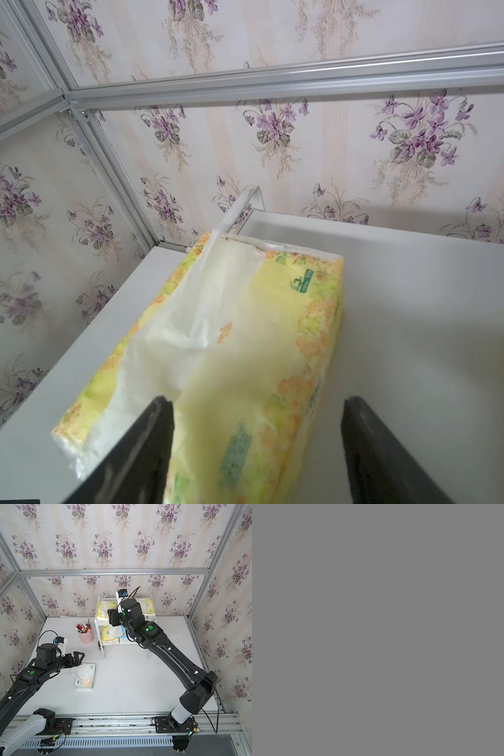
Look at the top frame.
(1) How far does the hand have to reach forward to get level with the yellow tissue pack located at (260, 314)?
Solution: 4.8 cm
